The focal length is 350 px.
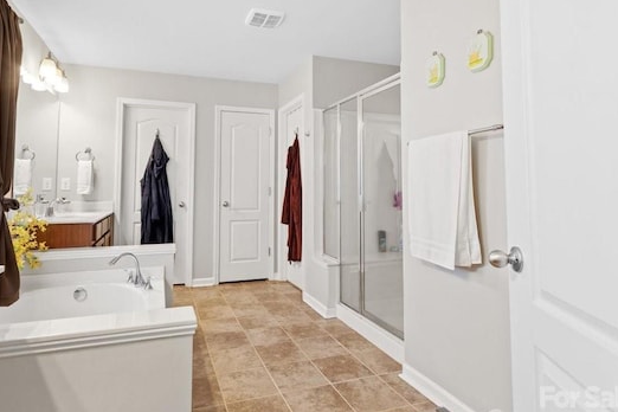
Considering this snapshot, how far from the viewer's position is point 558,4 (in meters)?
0.76

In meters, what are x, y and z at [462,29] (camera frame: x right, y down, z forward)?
(0.72, -0.84, 1.74)

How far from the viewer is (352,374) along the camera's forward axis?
2.17m

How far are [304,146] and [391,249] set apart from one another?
145 cm

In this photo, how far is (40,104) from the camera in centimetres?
296

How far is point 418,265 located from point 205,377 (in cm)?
140

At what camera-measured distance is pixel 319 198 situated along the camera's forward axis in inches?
136

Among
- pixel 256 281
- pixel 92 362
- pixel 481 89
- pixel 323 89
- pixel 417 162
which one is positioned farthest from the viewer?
pixel 256 281

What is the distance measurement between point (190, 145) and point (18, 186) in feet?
5.77

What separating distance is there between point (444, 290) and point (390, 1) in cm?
200

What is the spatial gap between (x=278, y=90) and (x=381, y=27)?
5.64 feet

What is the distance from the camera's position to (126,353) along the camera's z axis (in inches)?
43.8

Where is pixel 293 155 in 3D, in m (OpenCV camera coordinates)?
(-0.19, -0.56, 3.89)

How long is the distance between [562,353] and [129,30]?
338cm

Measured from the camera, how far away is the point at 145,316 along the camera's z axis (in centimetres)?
120

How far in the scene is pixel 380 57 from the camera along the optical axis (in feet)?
11.7

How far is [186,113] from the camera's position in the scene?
158 inches

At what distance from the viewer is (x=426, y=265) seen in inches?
78.4

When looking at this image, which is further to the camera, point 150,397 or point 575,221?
point 150,397

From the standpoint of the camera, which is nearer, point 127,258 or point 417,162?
point 417,162

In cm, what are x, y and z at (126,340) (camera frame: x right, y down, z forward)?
(-59, 44, 111)

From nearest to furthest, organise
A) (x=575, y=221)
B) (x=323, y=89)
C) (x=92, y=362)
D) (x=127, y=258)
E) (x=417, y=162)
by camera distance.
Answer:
(x=575, y=221)
(x=92, y=362)
(x=417, y=162)
(x=127, y=258)
(x=323, y=89)
